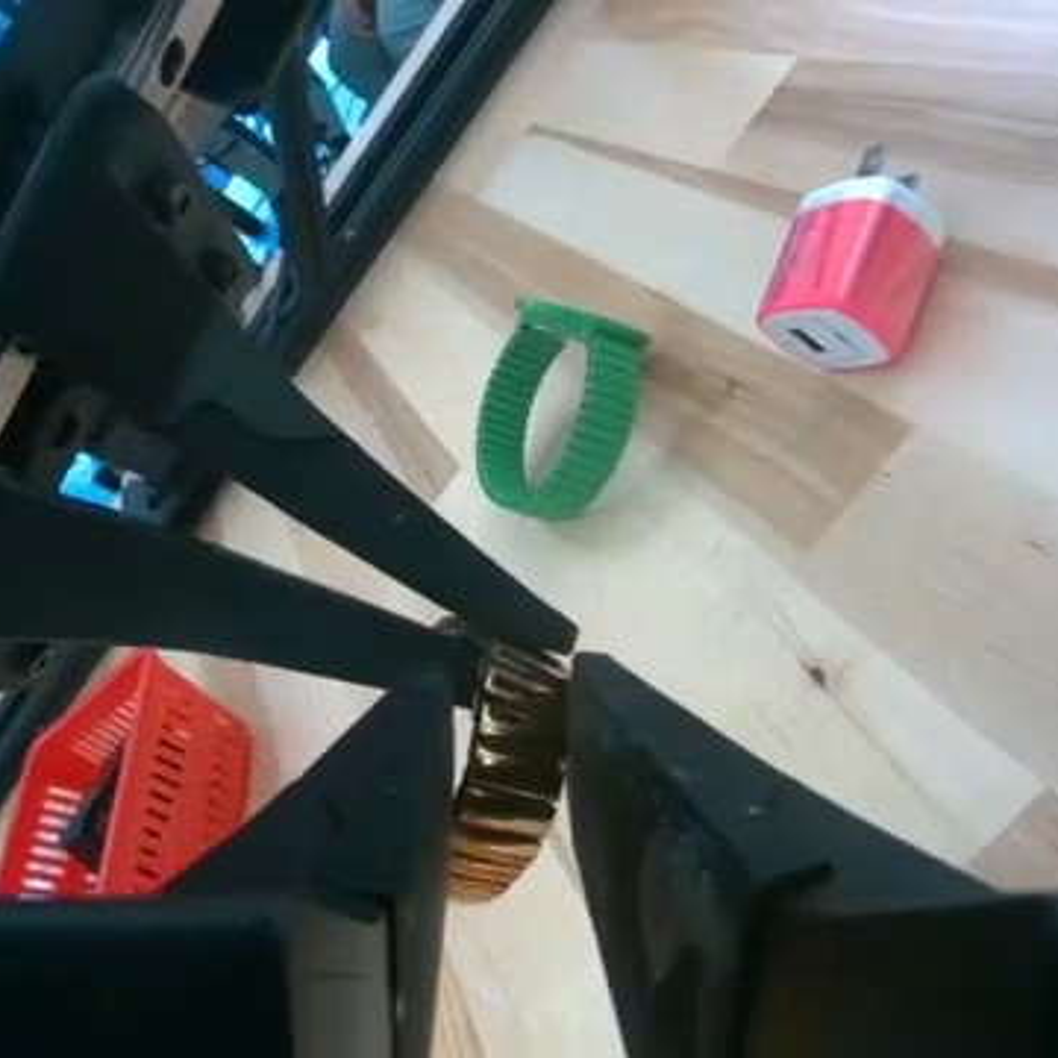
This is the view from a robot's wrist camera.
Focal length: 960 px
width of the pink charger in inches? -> 1.3 inches
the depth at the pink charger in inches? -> 8.4 inches
